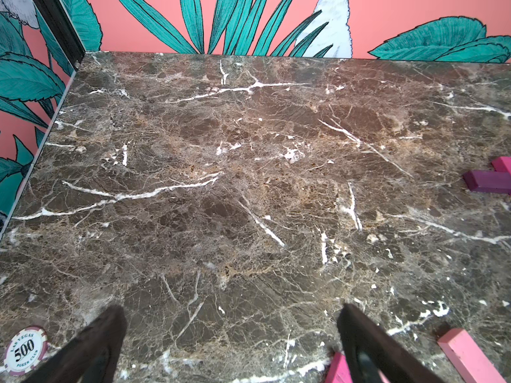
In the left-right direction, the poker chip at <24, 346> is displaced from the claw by 21.7 cm to the left.
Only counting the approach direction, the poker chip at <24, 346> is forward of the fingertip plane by 7.6 cm.
